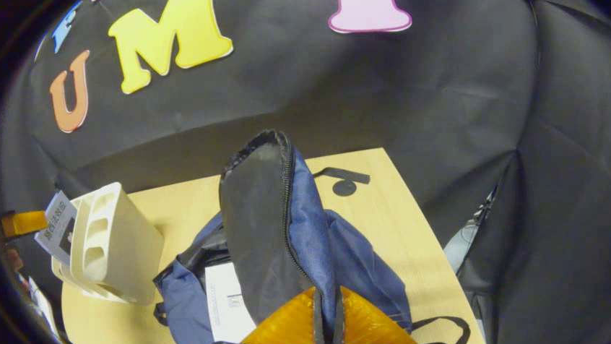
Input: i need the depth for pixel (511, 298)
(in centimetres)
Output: 50.9
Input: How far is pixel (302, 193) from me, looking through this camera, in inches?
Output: 6.0
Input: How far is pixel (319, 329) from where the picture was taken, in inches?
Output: 3.1
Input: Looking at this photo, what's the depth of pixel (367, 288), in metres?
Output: 0.283
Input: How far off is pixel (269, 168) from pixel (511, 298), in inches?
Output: 39.6
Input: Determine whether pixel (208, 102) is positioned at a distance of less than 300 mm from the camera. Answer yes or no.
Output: No
